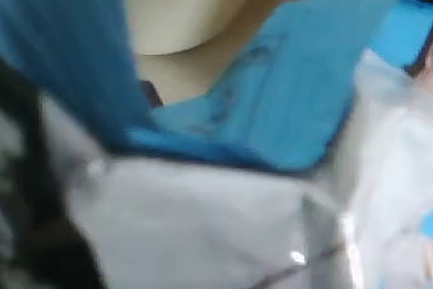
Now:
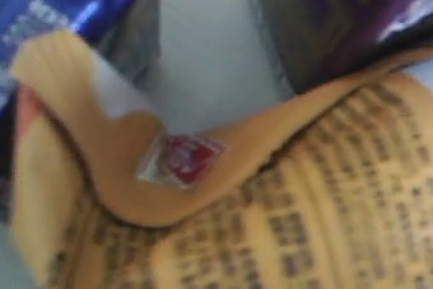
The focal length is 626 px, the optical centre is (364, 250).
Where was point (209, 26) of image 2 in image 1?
out of view
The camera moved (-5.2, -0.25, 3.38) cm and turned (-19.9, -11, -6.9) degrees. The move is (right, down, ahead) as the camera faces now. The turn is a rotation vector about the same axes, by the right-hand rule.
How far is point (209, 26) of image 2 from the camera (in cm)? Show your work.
In image 1: out of view, so can't triangulate
Depth by eye ≈ 13.6 cm
